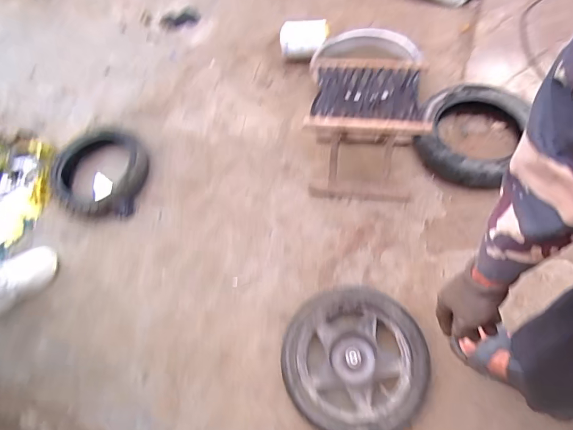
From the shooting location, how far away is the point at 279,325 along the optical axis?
40.23 inches

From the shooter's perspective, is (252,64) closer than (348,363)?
No

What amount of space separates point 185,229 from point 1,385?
25.26 inches

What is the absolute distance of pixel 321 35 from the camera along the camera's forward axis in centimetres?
150.1

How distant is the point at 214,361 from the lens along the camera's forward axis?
3.290 ft

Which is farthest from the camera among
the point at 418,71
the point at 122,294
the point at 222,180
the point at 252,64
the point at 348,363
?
the point at 252,64

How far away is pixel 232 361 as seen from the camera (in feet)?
3.275

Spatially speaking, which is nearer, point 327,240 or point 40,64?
point 327,240

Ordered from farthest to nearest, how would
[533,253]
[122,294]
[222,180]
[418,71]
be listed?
1. [222,180]
2. [122,294]
3. [418,71]
4. [533,253]

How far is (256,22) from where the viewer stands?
1.664 metres

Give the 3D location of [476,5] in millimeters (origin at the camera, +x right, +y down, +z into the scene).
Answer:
(804, -887, 1617)

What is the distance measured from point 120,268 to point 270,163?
0.563 meters

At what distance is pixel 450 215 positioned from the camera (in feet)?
3.677

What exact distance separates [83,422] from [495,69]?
1673 millimetres

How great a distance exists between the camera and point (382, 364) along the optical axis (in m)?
0.883

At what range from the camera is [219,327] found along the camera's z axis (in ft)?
3.439

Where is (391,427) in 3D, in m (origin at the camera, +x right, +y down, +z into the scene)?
(0.224, 0.454, 0.815)

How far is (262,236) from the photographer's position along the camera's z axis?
116.5 centimetres

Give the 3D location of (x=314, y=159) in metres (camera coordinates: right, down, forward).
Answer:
(0.091, -0.182, 1.253)

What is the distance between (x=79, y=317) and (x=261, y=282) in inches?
20.92

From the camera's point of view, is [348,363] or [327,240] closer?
[348,363]

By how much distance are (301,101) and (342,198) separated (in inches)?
16.50

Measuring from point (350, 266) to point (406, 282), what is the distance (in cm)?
15.4
